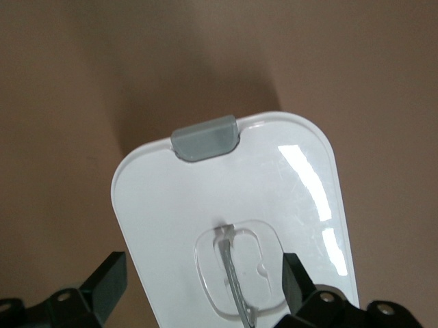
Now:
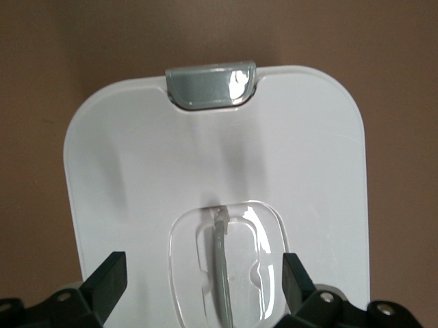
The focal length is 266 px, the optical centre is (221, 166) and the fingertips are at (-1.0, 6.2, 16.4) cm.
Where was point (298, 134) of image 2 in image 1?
[278, 167]
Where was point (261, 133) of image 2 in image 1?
[248, 170]
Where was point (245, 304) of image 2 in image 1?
[256, 290]
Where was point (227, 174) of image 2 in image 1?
[228, 202]
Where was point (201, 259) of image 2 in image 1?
[219, 262]
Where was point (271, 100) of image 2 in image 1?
[253, 145]
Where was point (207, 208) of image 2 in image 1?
[219, 227]
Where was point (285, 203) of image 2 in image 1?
[275, 217]
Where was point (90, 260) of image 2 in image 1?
[144, 272]
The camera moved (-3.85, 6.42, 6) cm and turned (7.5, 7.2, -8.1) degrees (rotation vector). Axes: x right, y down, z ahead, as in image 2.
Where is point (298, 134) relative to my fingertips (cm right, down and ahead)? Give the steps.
Match in image 1: (278, 167)
Lens distortion: small
With the camera's turn undone = (278, 167) rotated by (-7.5, -7.2, 8.1) degrees = (241, 207)
Shift in y = 207 - 134 = 73 px
Pixels from centre = 207 - 166 = 41 px
Depth = (focal length * move down - pixels from centre * move ahead) / shift = (266 * 6.42 - 41 * 6) / 73 = (1707.72 - 246) / 73 = 1461.72 / 73 = 20.0 cm
Right of the camera = (x - centre x) * depth / focal length = (298 - 221) * 20.0 / 266 = 5.8 cm
Down from the camera = (y - centre y) * depth / focal length = (134 - 166) * 20.0 / 266 = -2.4 cm
From the fingertips = (right, down, depth) - fingertips = (5.8, -2.4, 20.0) - (-1.0, 6.2, 16.4) = (6.8, -8.6, 3.6) cm
Would closing now pinch that exact spot? no
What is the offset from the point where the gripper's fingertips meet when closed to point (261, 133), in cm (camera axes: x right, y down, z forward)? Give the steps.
Match in image 1: (248, 170)
Lens distortion: small
With the camera's turn undone = (248, 170) rotated by (-7.5, -7.2, 8.1) degrees = (211, 206)
Shift in y = 206 - 133 = 73 px
Pixels from centre = 206 - 166 = 40 px
Depth = (focal length * move down - pixels from centre * move ahead) / shift = (266 * 6.42 - 40 * 6) / 73 = (1707.72 - 240) / 73 = 1467.72 / 73 = 20.1 cm
Right of the camera = (x - centre x) * depth / focal length = (261 - 221) * 20.1 / 266 = 3.0 cm
Down from the camera = (y - centre y) * depth / focal length = (133 - 166) * 20.1 / 266 = -2.5 cm
From the fingertips = (right, down, depth) - fingertips = (3.0, -2.5, 20.1) - (-1.0, 6.2, 16.4) = (4.0, -8.7, 3.7) cm
Would closing now pinch that exact spot? no
